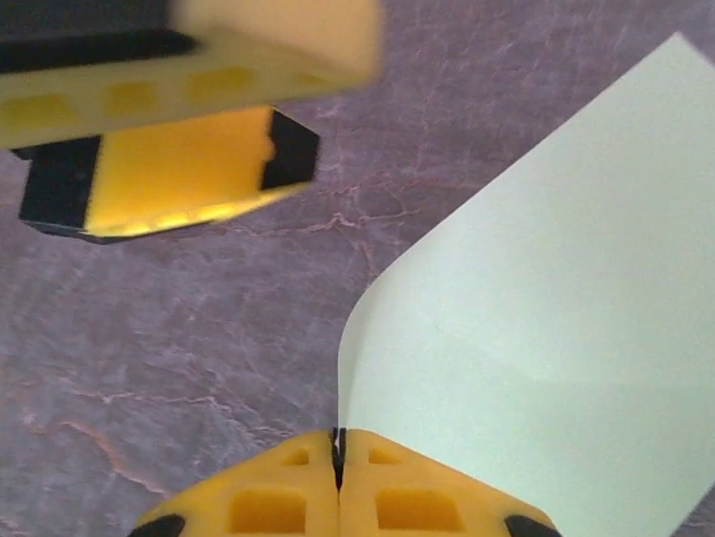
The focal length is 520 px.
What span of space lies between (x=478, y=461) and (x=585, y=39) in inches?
7.60

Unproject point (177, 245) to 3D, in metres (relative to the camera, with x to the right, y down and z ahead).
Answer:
(-0.086, -0.011, 0.247)

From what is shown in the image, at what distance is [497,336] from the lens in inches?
6.95

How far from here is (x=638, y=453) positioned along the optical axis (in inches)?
5.89

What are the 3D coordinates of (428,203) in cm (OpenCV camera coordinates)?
(2.9, -2.7, 21.7)

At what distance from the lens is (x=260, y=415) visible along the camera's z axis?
191 millimetres

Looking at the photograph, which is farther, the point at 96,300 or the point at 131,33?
the point at 96,300

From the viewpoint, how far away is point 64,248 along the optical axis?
27.1cm

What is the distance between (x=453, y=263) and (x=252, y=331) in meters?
0.084

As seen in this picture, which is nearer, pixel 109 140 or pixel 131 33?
pixel 131 33

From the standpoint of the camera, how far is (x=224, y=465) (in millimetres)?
186

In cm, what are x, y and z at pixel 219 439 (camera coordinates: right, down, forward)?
(-5.1, 6.3, 19.1)

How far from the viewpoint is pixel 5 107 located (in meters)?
0.064

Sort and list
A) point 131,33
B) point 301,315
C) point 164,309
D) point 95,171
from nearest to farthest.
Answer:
point 131,33 → point 95,171 → point 301,315 → point 164,309

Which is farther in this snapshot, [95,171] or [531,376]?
[531,376]

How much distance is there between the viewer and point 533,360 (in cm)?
16.9

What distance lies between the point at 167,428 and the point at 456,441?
0.365 ft

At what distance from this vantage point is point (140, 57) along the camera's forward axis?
0.200 ft

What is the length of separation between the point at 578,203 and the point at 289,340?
0.398ft

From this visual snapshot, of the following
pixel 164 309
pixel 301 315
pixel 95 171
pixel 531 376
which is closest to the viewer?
pixel 95 171

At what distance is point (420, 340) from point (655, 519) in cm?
8.3

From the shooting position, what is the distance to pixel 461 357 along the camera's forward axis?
0.576 ft

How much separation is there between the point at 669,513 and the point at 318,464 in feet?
0.383
